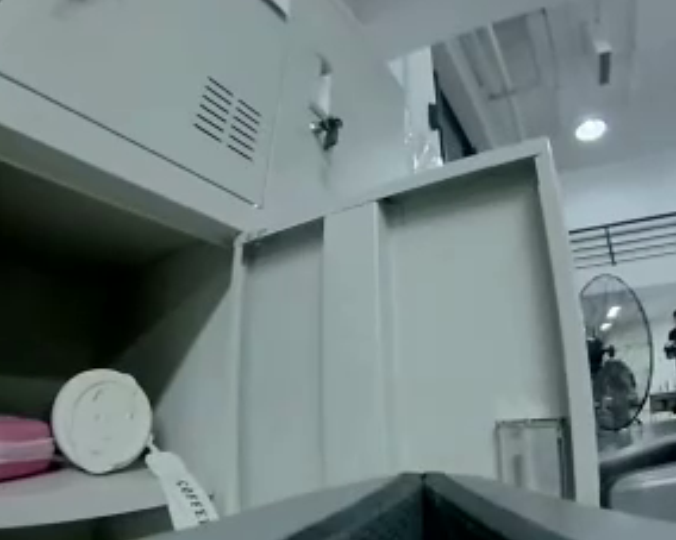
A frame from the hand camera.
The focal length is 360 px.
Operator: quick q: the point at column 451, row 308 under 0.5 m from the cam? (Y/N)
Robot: Y.
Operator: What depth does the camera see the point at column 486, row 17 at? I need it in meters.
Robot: 1.234 m.
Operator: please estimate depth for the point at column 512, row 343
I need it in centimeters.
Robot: 20.4 cm.
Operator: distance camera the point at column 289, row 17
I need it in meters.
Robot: 0.424 m.
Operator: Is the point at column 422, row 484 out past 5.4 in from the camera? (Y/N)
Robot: N.
